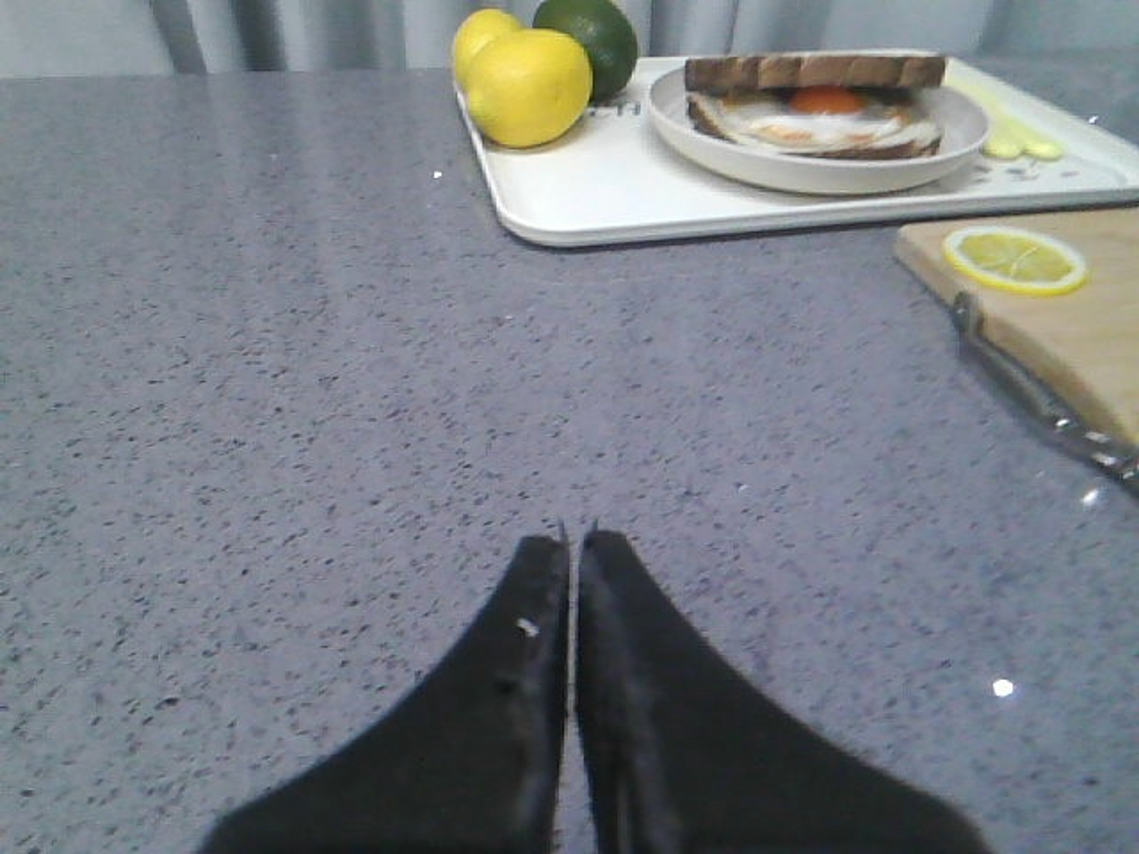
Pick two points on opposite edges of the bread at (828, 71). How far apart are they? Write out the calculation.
Physical span ~ 14.7 cm
Edge pixels: (685, 76), (943, 67)
Span in pixels = sqrt((943 - 685)**2 + (76 - 67)**2) = 258 px
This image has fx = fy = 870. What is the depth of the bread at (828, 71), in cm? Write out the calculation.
Depth = focal length * physical span / span in pixels = 870 * 14.7 / 258 = 49.6 cm
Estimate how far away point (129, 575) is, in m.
0.253
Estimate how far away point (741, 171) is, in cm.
46.8
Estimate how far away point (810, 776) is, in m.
0.066
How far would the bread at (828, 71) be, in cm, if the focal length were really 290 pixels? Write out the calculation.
Depth = focal length * physical span / span in pixels = 290 * 14.7 / 258 = 16.5 cm
